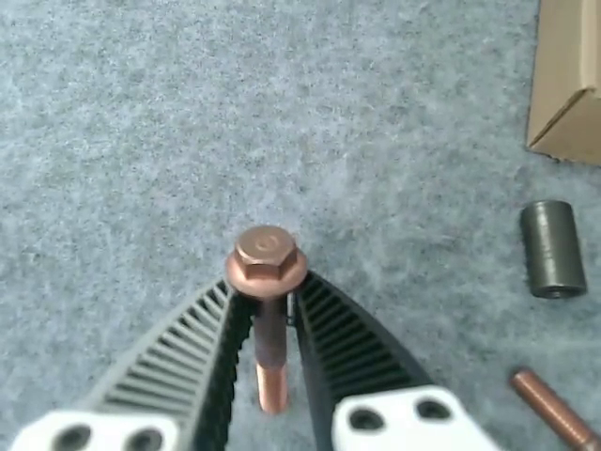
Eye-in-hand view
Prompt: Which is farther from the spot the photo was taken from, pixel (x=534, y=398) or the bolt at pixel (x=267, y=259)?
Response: My answer is pixel (x=534, y=398).

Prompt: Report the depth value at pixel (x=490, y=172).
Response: Somewhere near 187 millimeters.

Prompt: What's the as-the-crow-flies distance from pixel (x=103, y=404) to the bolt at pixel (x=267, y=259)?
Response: ~46 millimeters

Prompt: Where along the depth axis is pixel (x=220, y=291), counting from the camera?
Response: Somewhere near 110 millimeters.

